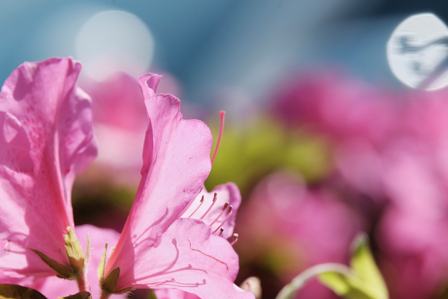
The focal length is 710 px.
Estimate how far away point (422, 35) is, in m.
0.220
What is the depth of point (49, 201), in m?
0.155
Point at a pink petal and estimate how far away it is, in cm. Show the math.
Location: (163, 174)
Endpoints: (130, 272), (179, 101)
Size in pixels = √((179 − 130)² + (272 − 101)²) = 178 px
True size ≈ 3.8 cm
Distance from the camera = focal length × true size ÷ size in pixels = 710 × 3.8 ÷ 178 = 15.2 cm
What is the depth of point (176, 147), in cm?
15.2
